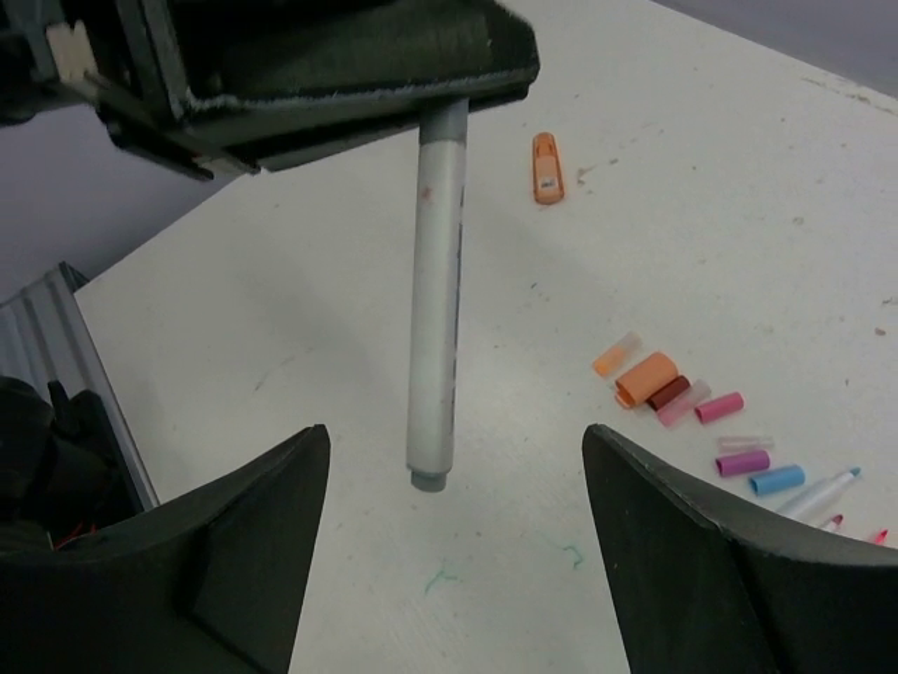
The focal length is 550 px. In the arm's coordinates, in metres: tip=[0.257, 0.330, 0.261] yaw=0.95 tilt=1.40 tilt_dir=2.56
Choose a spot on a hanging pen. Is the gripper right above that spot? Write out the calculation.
Hanging pen: pixel (438, 280)
Where the gripper would land: (454, 412)
Error right in the image ≈ 0.003 m
Error up in the image ≈ 0.024 m
Image right, in the arm's axes = (cos(yaw), sin(yaw)) = (cos(0.95), sin(0.95)) = (0.582, 0.813)
Image up, in the arm's axes = (-sin(yaw), cos(yaw)) = (-0.813, 0.582)
Move = error right · image right + error up · image up = 0.003 · (0.582, 0.813) + 0.024 · (-0.813, 0.582) = (-0.018, 0.016) m
Target = tip + move = (0.257, 0.330) + (-0.018, 0.016) = (0.239, 0.346) m
Distance to move = √((-0.018)² + 0.016²) = 0.024 m
Lined up (within 0.02 m)? 0.024 ≥ 0.02, so no
